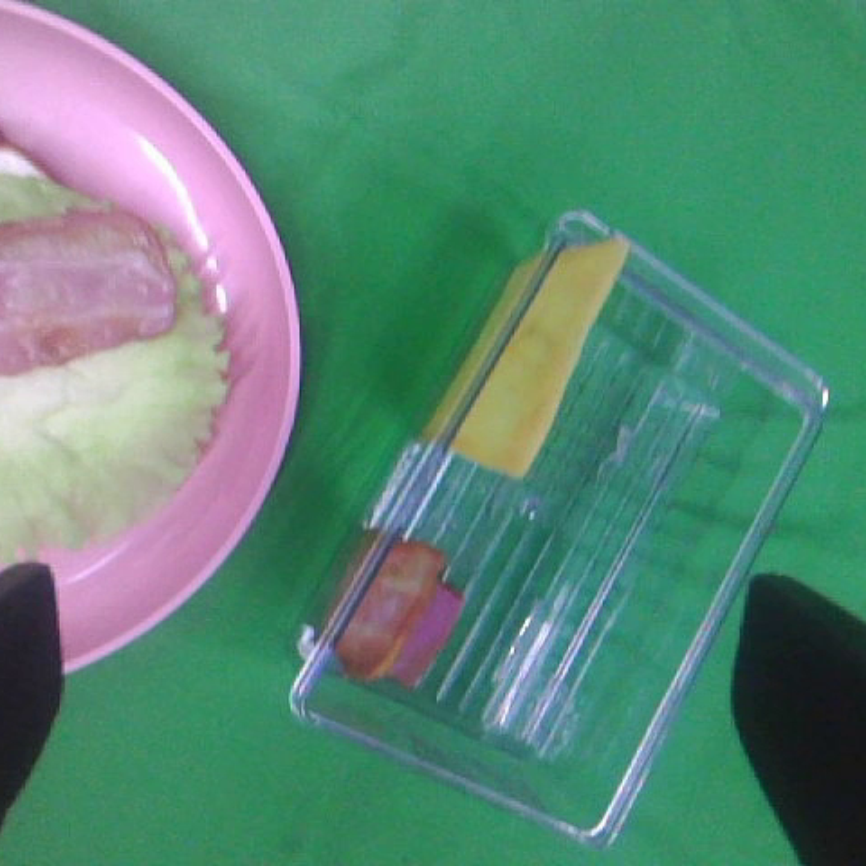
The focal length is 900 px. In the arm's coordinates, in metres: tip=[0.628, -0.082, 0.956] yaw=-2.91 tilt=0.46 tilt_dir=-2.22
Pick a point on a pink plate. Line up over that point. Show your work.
Pink plate: pixel (112, 134)
Spot straight below the gripper: (195, 455)
Error right in the picture: about -0.022 m
Error up in the picture: about 0.101 m
Picture right, in the arm's axes = (cos(yaw), sin(yaw)) = (cos(-2.91), sin(-2.91)) = (-0.973, -0.230)
Picture up, in the arm's axes = (-sin(yaw), cos(yaw)) = (0.230, -0.973)
Move = error right * picture right + error up * picture up = -0.022 * (-0.973, -0.230) + 0.101 * (0.230, -0.973) = (0.045, -0.093) m
Target = tip + move = (0.628, -0.082) + (0.045, -0.093) = (0.673, -0.175) m
Length of the move = sqrt(0.045^2 + (-0.093)^2) = 0.103 m
Lined up before moving (within 0.02 m)? 0.103 >= 0.02, so no
